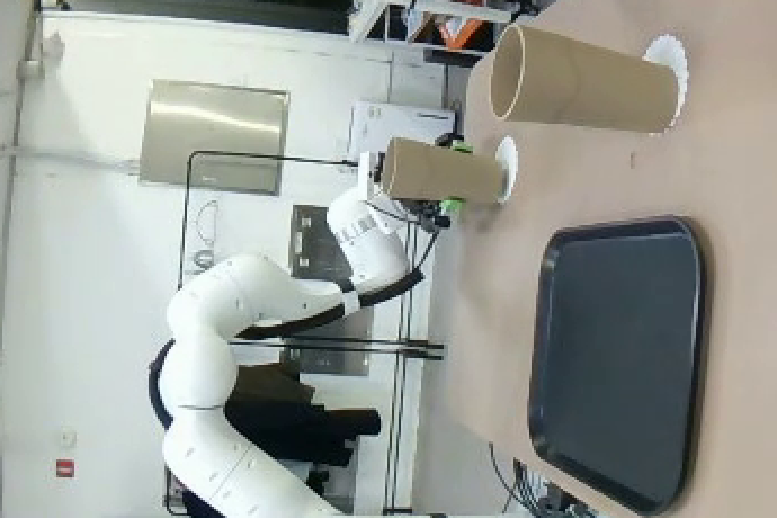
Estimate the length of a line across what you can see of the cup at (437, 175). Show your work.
Real span ≈ 17.8 cm
Edges: (383, 165), (504, 189)
Span in pixels = √((504 − 383)² + (189 − 165)²) = 123 px
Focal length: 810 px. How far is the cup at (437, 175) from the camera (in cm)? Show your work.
Distance = focal length × real span ÷ span in pixels = 810 × 17.8 ÷ 123 = 117.2 cm
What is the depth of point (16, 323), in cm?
454.3
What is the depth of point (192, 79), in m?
4.539
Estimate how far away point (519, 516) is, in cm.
120.9
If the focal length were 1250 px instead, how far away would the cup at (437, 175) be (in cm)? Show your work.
Distance = focal length × real span ÷ span in pixels = 1250 × 17.8 ÷ 123 = 180.9 cm
